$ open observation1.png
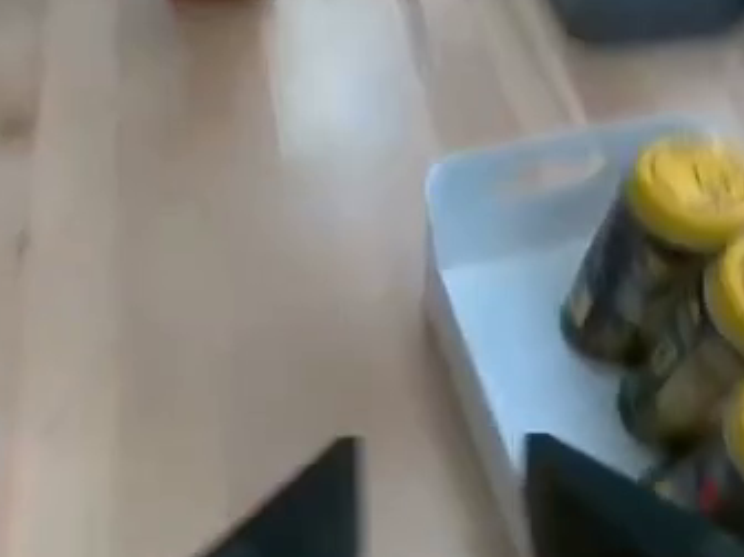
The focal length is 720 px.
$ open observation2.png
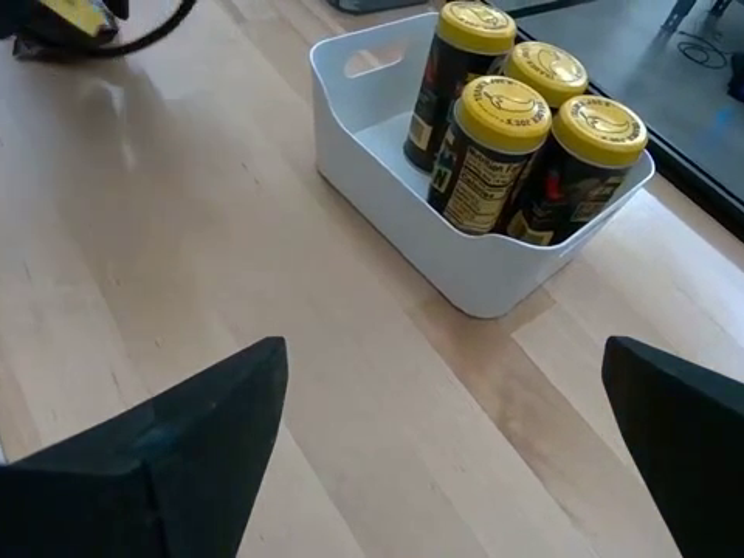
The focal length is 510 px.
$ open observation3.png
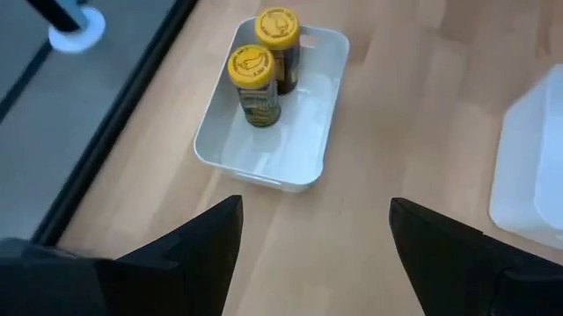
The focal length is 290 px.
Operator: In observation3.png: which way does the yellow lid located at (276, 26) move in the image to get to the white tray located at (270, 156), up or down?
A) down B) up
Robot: A
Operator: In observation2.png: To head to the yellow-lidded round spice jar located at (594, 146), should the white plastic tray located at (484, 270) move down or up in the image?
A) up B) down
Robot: A
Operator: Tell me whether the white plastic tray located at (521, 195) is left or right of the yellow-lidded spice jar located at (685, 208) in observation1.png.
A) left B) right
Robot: A
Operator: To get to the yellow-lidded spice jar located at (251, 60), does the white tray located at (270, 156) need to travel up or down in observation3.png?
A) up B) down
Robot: A
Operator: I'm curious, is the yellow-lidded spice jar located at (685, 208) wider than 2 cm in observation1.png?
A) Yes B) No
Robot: A
